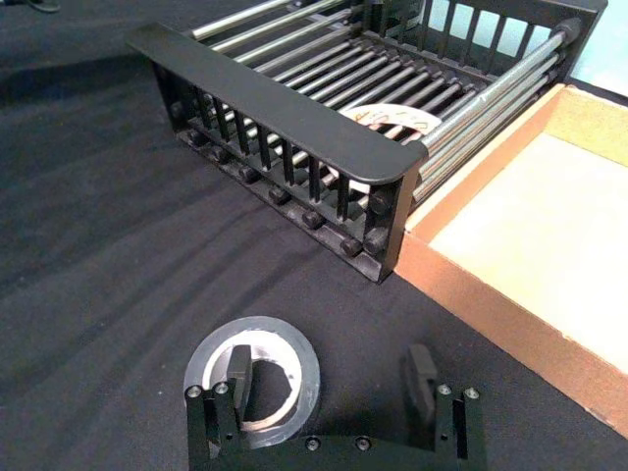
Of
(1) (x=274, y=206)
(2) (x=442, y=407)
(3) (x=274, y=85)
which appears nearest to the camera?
(2) (x=442, y=407)

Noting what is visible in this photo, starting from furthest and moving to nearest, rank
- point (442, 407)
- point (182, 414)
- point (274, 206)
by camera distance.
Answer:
1. point (274, 206)
2. point (182, 414)
3. point (442, 407)

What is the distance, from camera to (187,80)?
21.2 centimetres

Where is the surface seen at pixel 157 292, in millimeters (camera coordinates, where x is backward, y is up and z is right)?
(-223, -30, -92)

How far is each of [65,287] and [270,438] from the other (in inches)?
6.28

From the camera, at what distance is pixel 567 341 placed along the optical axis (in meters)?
0.160

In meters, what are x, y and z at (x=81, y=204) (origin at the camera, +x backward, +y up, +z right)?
(-0.272, 0.026, -0.167)

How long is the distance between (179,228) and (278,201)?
2.68 inches

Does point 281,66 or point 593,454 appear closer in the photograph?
point 593,454

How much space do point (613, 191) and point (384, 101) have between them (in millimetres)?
181

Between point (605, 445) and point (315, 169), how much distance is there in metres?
0.189

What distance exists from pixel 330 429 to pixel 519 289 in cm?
13.0

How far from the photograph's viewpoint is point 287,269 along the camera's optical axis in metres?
0.232

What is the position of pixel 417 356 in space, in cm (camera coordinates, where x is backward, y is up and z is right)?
(-17.2, -5.2, 4.5)

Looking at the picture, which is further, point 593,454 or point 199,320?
point 199,320

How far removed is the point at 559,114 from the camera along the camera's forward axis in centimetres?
29.6

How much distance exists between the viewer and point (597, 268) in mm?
225

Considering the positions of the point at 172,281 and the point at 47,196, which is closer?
the point at 172,281

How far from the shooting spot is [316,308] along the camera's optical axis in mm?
214

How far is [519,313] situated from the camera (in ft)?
0.562

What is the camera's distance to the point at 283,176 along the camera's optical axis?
253mm

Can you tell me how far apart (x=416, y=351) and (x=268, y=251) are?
0.109 meters

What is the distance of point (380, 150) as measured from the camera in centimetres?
16.3
